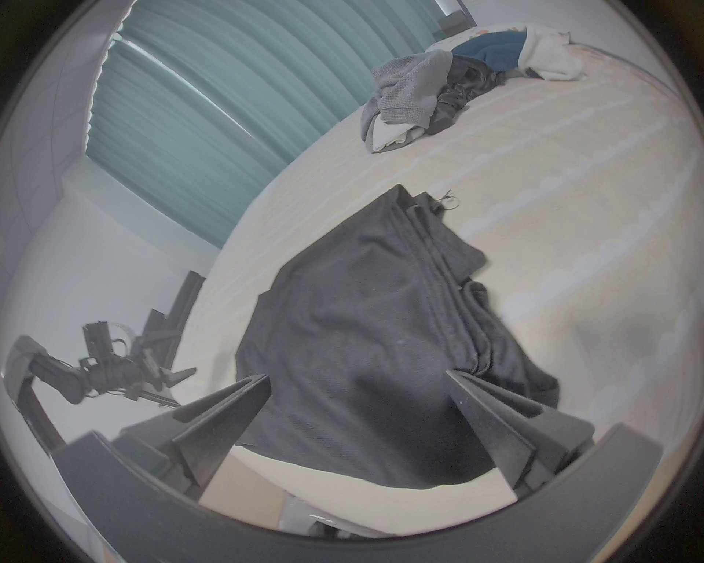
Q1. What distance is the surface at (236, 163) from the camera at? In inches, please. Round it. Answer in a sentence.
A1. The surface at (236, 163) has a depth from the camera of 55 inches.

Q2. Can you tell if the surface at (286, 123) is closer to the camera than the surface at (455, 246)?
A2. no

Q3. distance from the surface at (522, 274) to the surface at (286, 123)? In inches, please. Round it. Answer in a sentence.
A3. Between the surface at (522, 274) and the surface at (286, 123), the distance is 69 inches.

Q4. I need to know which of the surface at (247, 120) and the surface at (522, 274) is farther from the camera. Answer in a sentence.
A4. As for the surface at (247, 120) and the surface at (522, 274), the farther away is the surface at (247, 120).

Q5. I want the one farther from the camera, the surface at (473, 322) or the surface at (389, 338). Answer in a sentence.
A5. Of the two, the surface at (473, 322) and the surface at (389, 338), the farther is the surface at (389, 338).

